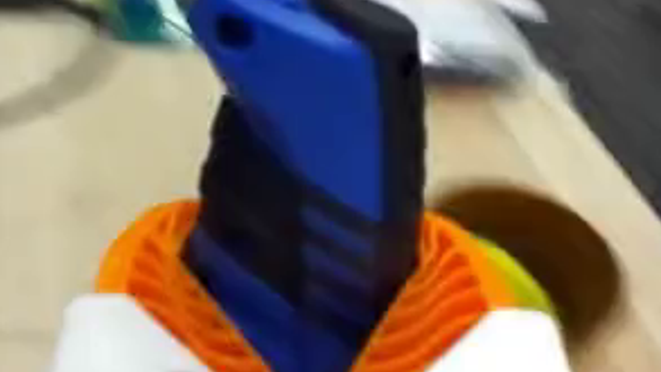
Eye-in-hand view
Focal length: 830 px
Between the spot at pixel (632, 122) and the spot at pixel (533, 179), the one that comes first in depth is the spot at pixel (533, 179).
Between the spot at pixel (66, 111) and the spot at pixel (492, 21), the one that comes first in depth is the spot at pixel (66, 111).
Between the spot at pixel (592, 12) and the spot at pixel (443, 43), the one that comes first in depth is the spot at pixel (443, 43).
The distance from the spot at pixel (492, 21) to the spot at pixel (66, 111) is 46 cm.
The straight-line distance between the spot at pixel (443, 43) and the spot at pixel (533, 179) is 17 cm.
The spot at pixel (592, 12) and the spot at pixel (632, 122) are 59 cm apart.
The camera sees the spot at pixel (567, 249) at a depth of 57 cm.
